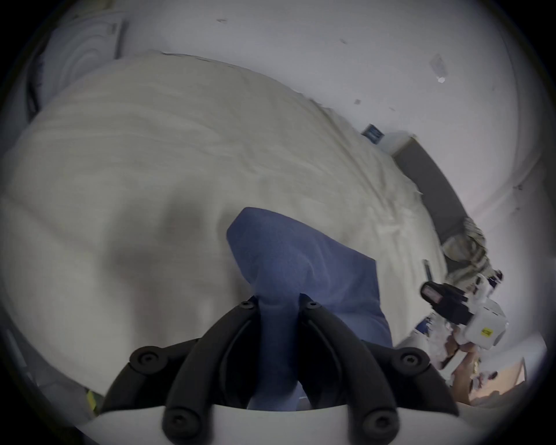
the point at [158, 248] observed depth: 14cm
true distance the point at [264, 126] to the point at [378, 234]: 38cm
the point at [296, 187] depth from viewpoint: 28cm
the point at [276, 321] camera range: 9cm
distance camera to the point at [378, 234]: 36cm
sensor-to-point at [279, 129] distance: 35cm
